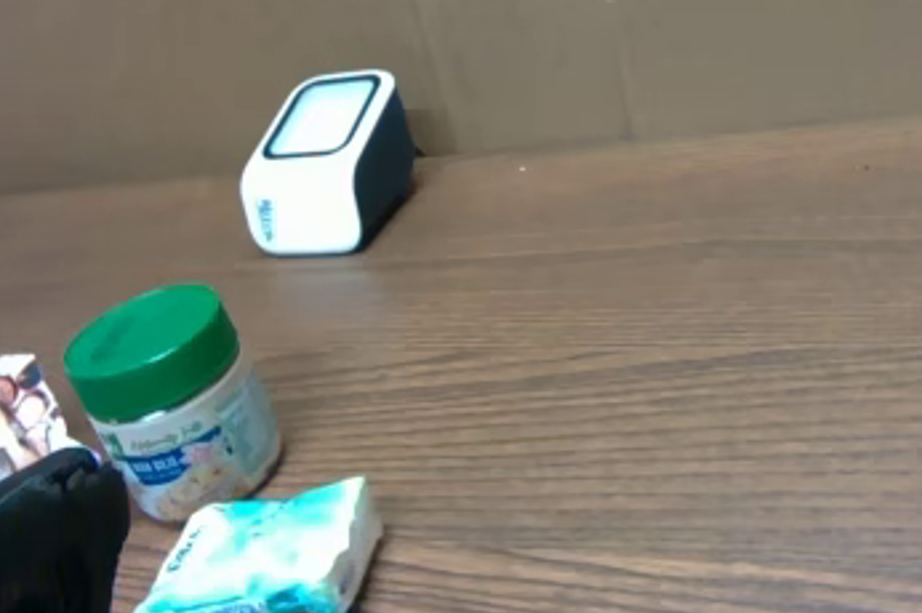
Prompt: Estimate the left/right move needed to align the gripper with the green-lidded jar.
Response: 0.164 metres to the left or so.

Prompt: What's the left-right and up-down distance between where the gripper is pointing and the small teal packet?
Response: 0.107 metres to the left and 0.179 metres down, roughly.

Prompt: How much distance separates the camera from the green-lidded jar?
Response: 0.343 metres from the camera.

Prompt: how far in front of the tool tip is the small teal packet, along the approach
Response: I'd say 0.150 metres.

